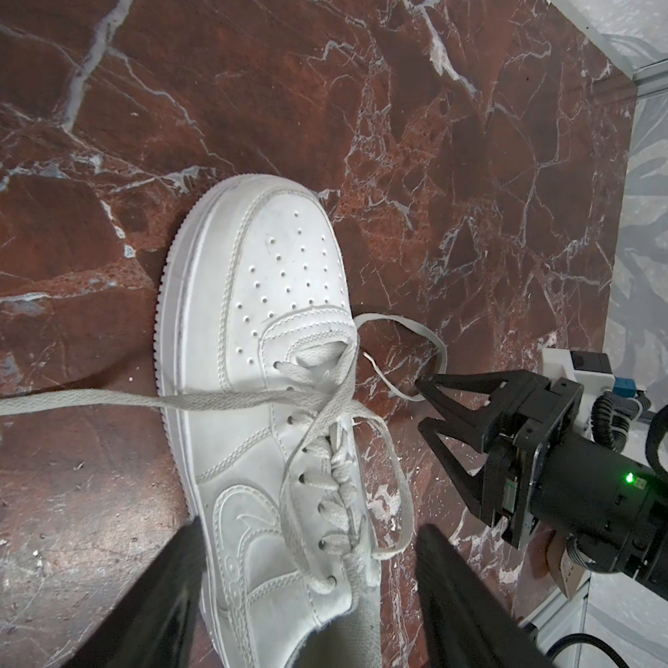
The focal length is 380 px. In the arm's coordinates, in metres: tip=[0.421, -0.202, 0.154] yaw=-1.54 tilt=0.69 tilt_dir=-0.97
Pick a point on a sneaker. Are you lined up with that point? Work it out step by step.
Sneaker: at (256, 339)
Where the gripper would land, going straight down: (172, 418)
Gap right in the picture: about 0.031 m
Gap up in the picture: about 0.038 m
Picture right, in the arm's axes = (cos(yaw), sin(yaw)) = (cos(-1.54), sin(-1.54)) = (0.031, -1.000)
Picture up, in the arm's axes = (-sin(yaw), cos(yaw)) = (1.000, 0.031)
Move = gap right * picture right + gap up * picture up = 0.031 * (0.031, -1.000) + 0.038 * (1.000, 0.031) = (0.039, -0.030) m
New position = tip + move = (0.421, -0.202) + (0.039, -0.030) = (0.460, -0.232) m
Distance to move = sqrt(0.039^2 + (-0.030)^2) = 0.049 m
Lined up (within 0.02 m)? 0.049 >= 0.02, so no
